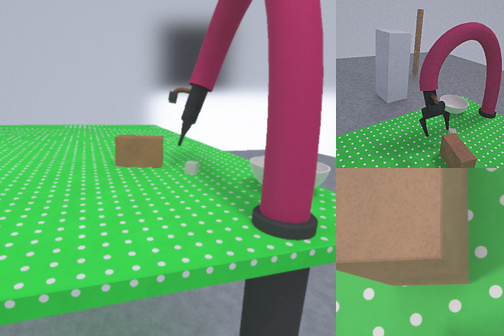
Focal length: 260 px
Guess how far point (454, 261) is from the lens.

Estimated at 12.1 cm.

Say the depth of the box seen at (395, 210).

10.6 cm.

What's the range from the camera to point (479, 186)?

Close to 18.5 cm.

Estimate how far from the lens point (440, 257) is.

Maybe 9.6 cm.

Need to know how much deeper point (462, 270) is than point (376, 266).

Something like 2.8 cm.

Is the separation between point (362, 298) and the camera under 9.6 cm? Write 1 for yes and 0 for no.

0

